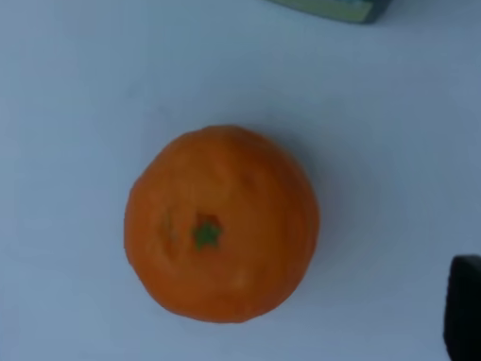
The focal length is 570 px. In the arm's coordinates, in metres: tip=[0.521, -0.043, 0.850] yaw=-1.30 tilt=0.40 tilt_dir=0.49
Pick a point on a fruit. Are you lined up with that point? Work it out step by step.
Fruit: at (222, 220)
Where the gripper would land: (231, 242)
Offset right in the image: about -0.003 m
Offset up in the image: about 0.007 m
Image right, in the arm's axes = (cos(yaw), sin(yaw)) = (cos(-1.30), sin(-1.30)) = (0.267, -0.964)
Image up, in the arm's axes = (-sin(yaw), cos(yaw)) = (0.964, 0.267)
Move = offset right * image right + offset up * image up = -0.003 * (0.267, -0.964) + 0.007 * (0.964, 0.267) = (0.006, 0.005) m
New position = tip + move = (0.521, -0.043) + (0.006, 0.005) = (0.527, -0.038) m
Length of the move = sqrt(0.006^2 + 0.005^2) = 0.008 m
Lined up (within 0.02 m)? 0.008 < 0.02, so yes
